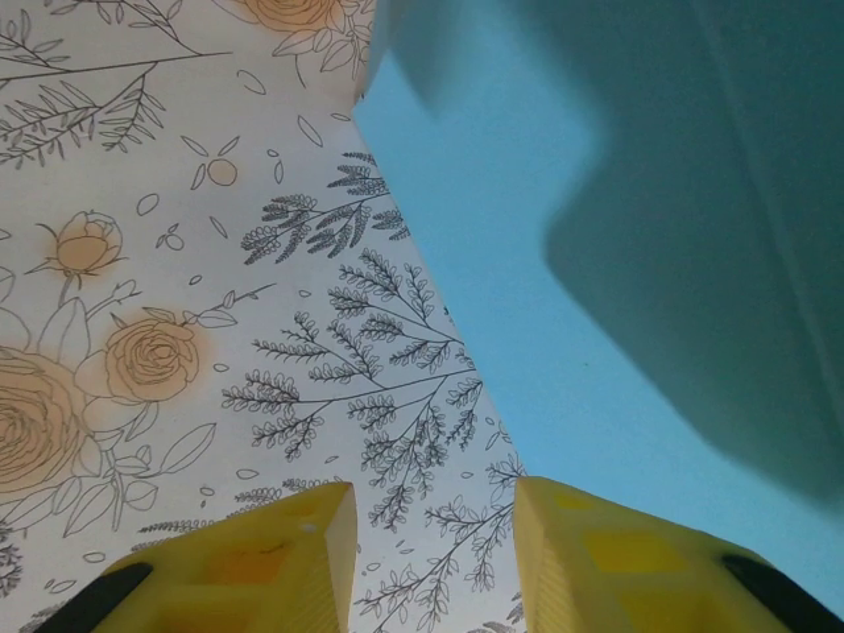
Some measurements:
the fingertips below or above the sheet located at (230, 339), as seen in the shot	Below.
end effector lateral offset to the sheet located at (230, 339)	Left: 6.8 cm.
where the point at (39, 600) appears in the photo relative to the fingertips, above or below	Below.
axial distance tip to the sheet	8.2 cm.
